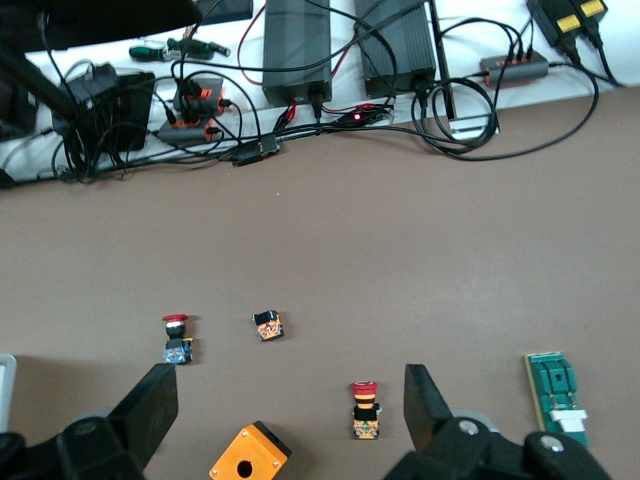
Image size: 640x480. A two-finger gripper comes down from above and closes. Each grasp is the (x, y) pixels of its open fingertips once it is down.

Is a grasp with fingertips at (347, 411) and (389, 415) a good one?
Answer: Yes

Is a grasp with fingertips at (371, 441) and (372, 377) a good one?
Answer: Yes

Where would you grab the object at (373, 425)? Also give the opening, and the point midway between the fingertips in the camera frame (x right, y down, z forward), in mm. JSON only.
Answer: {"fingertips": [[348, 408], [387, 408]], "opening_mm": 56, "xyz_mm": [66, 239, 562]}

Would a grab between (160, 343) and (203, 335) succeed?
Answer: Yes

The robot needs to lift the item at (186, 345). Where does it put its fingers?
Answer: [[161, 343], [201, 333]]

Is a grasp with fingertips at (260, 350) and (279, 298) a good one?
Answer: Yes

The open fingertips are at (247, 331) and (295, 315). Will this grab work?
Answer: Yes

